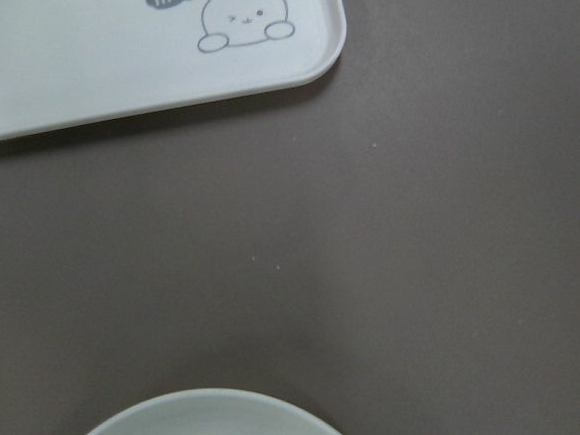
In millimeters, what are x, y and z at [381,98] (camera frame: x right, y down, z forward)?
(53, -70, 275)

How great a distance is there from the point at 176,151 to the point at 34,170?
0.281ft

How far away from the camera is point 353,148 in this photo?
0.27 meters

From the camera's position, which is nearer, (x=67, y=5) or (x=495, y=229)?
(x=495, y=229)

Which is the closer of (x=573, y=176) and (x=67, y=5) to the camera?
(x=573, y=176)

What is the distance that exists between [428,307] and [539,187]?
0.301ft

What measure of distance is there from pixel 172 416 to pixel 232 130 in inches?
6.23

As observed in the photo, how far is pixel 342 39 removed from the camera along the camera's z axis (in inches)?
10.99

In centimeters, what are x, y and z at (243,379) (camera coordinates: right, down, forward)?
(-2.5, 8.6, 24.6)

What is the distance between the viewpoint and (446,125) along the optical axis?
0.27m

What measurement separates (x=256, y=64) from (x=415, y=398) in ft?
0.68

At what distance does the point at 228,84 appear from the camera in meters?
0.27

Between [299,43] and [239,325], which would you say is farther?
[299,43]

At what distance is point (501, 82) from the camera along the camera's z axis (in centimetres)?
27.5

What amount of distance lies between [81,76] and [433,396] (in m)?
0.27

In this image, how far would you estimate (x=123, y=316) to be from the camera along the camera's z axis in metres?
0.26

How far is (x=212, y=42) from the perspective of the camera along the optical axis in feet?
0.92

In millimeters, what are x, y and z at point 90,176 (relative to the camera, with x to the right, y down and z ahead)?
(-117, -24, 271)

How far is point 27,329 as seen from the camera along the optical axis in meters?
0.26

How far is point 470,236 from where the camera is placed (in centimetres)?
25.8

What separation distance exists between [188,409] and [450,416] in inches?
5.24
